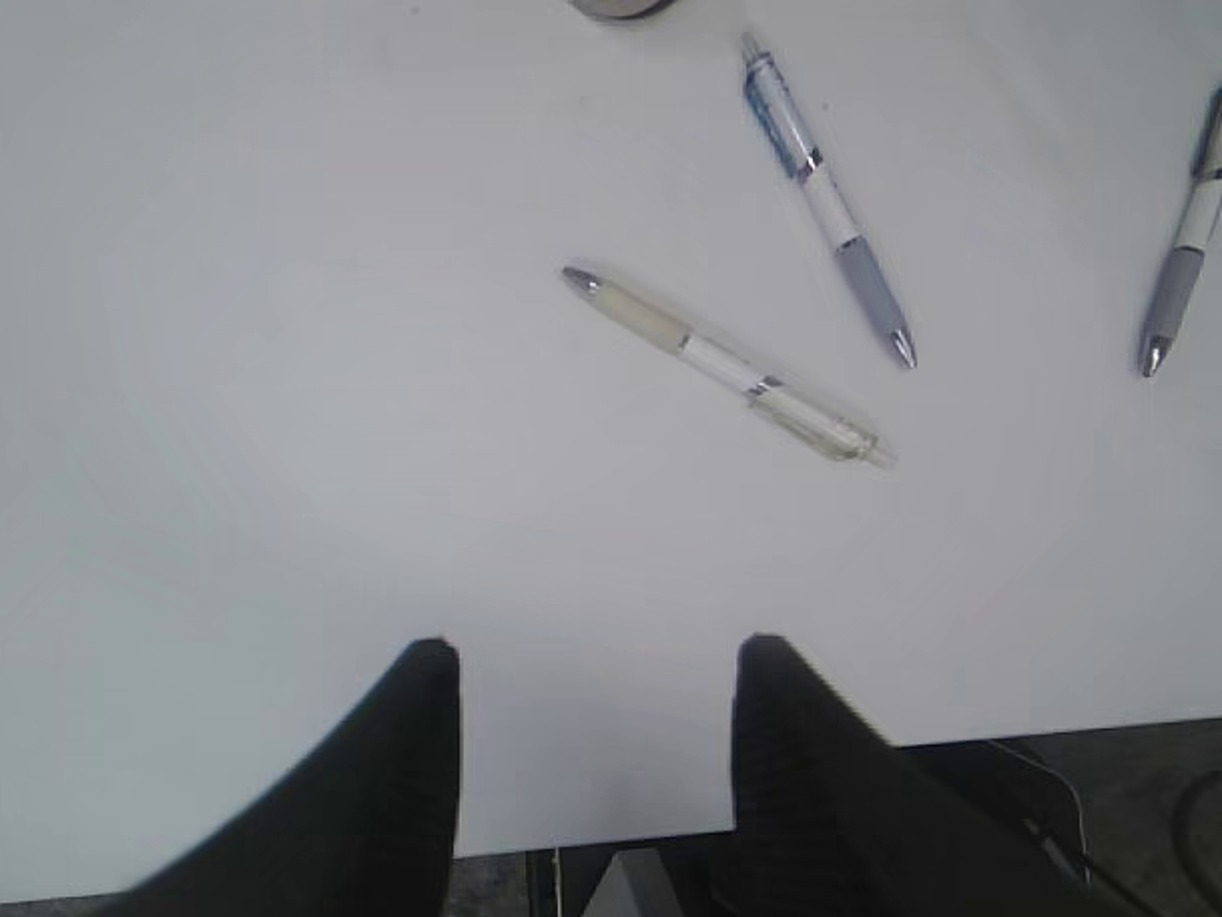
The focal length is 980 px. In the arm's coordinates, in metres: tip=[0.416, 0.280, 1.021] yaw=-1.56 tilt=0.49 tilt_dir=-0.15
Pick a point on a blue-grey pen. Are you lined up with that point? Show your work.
Blue-grey pen: at (769, 99)
Going straight down, the gripper lands at: (529, 609)
Offset right in the picture ≈ 0.090 m
Offset up in the picture ≈ 0.200 m
Picture right, in the arm's axes = (cos(yaw), sin(yaw)) = (cos(-1.56), sin(-1.56)) = (0.011, -1.000)
Picture up, in the arm's axes = (-sin(yaw), cos(yaw)) = (1.000, 0.011)
Move = offset right × picture right + offset up × picture up = 0.090 × (0.011, -1.000) + 0.200 × (1.000, 0.011) = (0.201, -0.088) m
Target = tip + move = (0.416, 0.280) + (0.201, -0.088) = (0.617, 0.192) m
Distance to move = √(0.201² + (-0.088)²) = 0.219 m
Lined up (within 0.02 m)? 0.219 ≥ 0.02, so no
